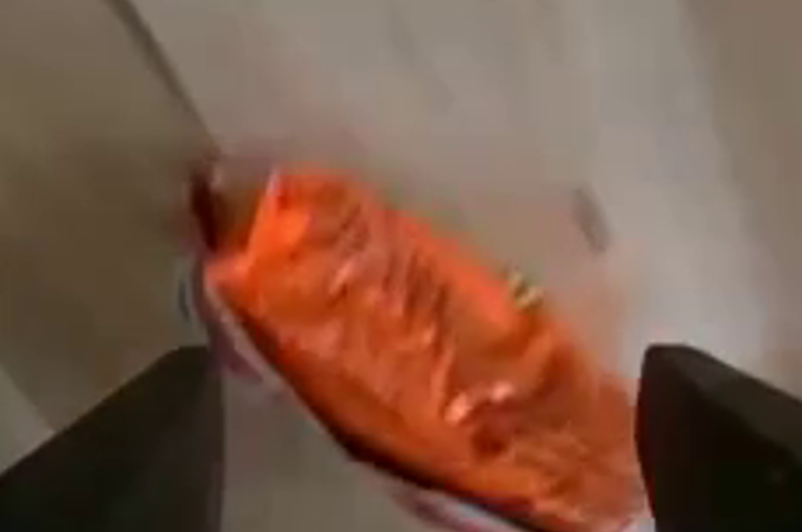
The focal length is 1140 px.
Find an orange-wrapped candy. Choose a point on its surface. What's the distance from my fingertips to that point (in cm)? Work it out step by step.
Where the fingertips would meet: pixel (448, 393), depth ≈ 10.9 cm
Orange-wrapped candy: pixel (432, 358), depth ≈ 14.3 cm
Forward = object depth - fingertip depth = 14.3 - 10.9 = 3.4 cm
Right of the fingertips ≈ 0.1 cm
Down from the fingertips ≈ 0.1 cm
Distance = sqrt(forward^2 + right^2 + down^2) = sqrt(3.4^2 + 0.1^2 + 0.1^2) = 3.4 cm
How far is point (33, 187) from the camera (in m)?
0.149
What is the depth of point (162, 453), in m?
0.082
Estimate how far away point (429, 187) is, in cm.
14.9
